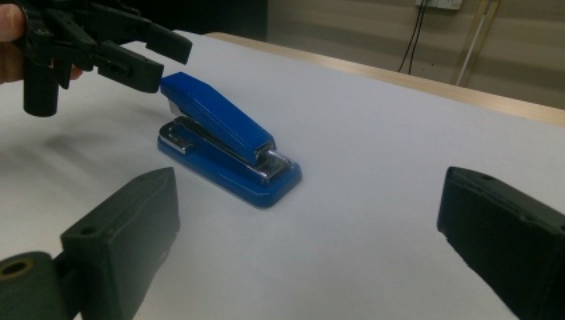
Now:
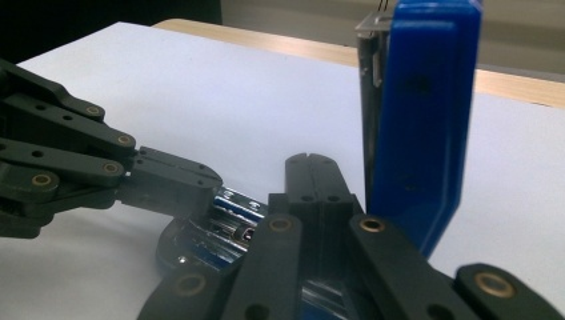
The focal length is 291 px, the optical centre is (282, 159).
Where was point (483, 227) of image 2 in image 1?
[362, 153]
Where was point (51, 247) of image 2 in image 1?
[104, 133]
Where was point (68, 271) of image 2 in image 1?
[110, 143]
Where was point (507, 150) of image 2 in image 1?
[410, 121]
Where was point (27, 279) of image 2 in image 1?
[89, 143]
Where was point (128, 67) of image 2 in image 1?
hidden
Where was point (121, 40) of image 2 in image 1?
hidden
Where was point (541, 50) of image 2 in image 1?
out of view
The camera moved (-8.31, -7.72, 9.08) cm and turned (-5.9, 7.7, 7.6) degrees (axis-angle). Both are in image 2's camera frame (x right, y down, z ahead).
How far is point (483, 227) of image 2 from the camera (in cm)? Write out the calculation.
Match in image 1: (362, 153)
Lens distortion: small
With the camera's turn undone = (362, 153) rotated by (5.9, -7.7, -7.6) degrees = (318, 116)
Parallax in x = 318 - 483 = -165 px
Pixels from centre = 318 - 282 = 36 px
Depth = (focal length * move right - pixels from centre * move ahead) / parallax = (291 * (-8.31) - 36 * 9.08) / (-165) = (-2418.21 - 326.88) / (-165) = -2745.09 / (-165) = 16.6 cm
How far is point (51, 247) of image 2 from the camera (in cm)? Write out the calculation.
Match in image 1: (104, 133)
Lens distortion: small
With the camera's turn undone = (104, 133) rotated by (5.9, -7.7, -7.6) degrees = (38, 128)
Parallax in y = 128 - 247 = -119 px
Pixels from centre = 128 - 159 = -31 px
Depth = (focal length * move down - pixels from centre * move ahead) / parallax = (291 * (-7.72) - (-31) * 9.08) / (-119) = (-2246.52 - (-281.48)) / (-119) = -1965.04 / (-119) = 16.5 cm
